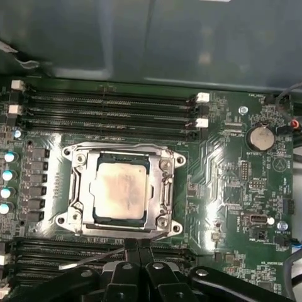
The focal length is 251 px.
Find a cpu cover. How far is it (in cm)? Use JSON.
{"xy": [165, 189], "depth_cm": 19.9}
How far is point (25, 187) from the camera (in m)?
0.204
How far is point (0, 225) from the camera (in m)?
0.202
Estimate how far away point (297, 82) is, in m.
0.192
